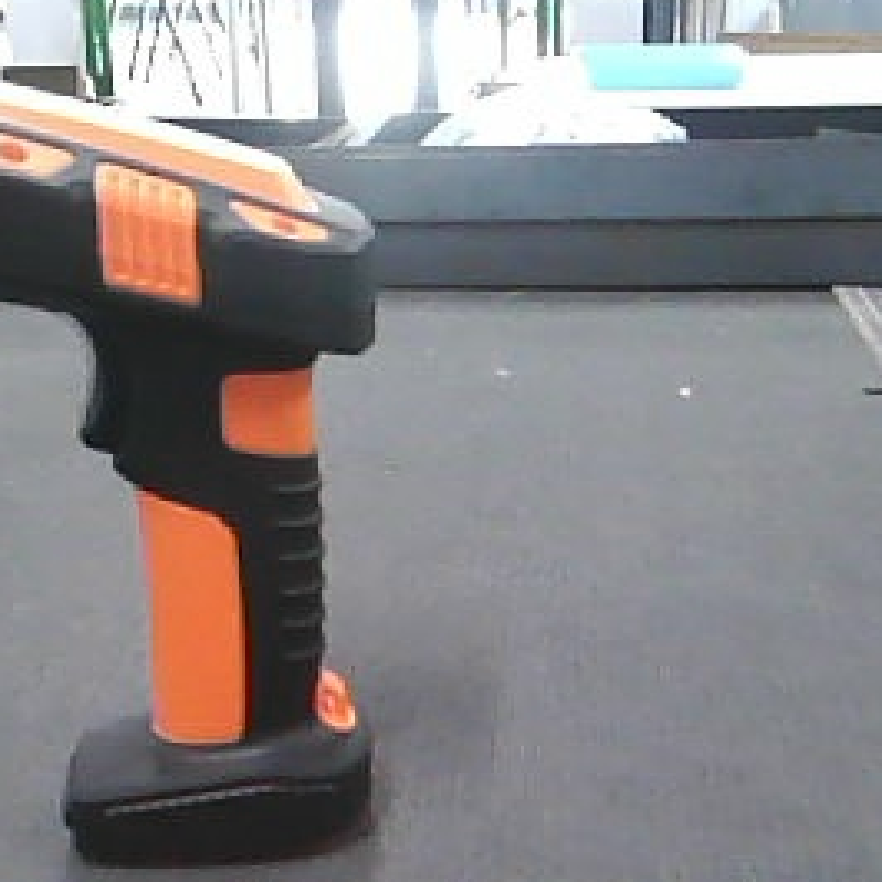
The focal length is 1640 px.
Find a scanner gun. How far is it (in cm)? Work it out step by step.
Pixel: (190, 452)
Edge pixels: (137, 117), (163, 862)
Span in pixels = √((163 - 137)² + (862 - 117)²) = 745 px
Actual span ≈ 18.1 cm
Depth = focal length · actual span / span in pixels = 1640 · 18.1 / 745 = 39.8 cm
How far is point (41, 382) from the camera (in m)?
0.821
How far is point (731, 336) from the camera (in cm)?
86.6
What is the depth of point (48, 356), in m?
0.866
